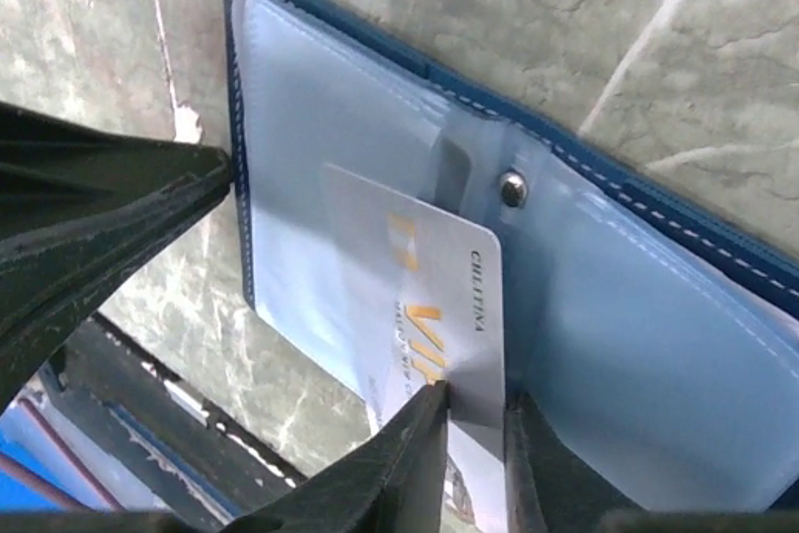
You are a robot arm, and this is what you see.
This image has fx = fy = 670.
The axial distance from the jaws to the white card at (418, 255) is 0.6 in.
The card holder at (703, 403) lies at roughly 4.6 in from the camera.
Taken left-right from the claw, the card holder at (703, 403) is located 1.6 in to the right.
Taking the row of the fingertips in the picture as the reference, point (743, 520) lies below it.
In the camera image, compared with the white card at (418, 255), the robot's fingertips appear lower.
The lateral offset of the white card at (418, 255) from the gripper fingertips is 0.4 in to the left.
